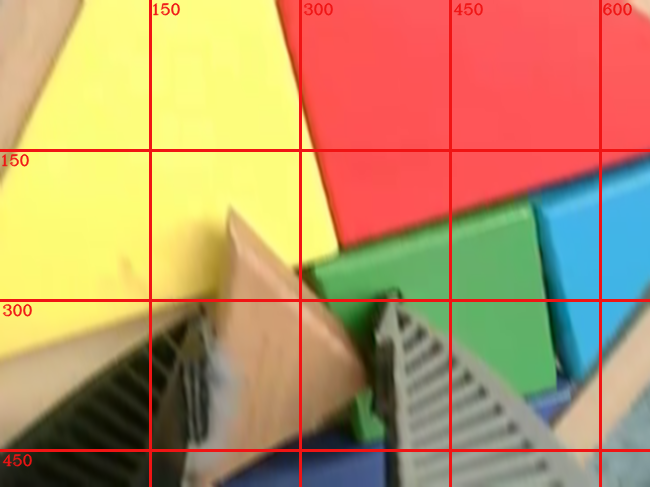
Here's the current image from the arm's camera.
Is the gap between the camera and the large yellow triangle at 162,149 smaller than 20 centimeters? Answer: Yep.
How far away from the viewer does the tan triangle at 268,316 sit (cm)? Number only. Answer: 11.5
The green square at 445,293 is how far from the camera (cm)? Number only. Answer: 12.6
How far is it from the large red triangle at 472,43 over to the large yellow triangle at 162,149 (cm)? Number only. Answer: 4.5
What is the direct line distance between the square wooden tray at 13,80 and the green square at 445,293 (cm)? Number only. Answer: 7.1
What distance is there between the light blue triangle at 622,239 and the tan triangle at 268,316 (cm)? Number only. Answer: 5.7
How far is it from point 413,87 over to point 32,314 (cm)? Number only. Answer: 6.4
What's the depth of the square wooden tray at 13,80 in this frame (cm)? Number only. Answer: 10.3
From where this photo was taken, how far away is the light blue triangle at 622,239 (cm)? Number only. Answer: 12.9
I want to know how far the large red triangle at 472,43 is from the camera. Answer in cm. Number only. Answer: 11.2
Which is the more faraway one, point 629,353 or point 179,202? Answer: point 629,353
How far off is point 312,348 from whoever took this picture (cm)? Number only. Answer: 11.8
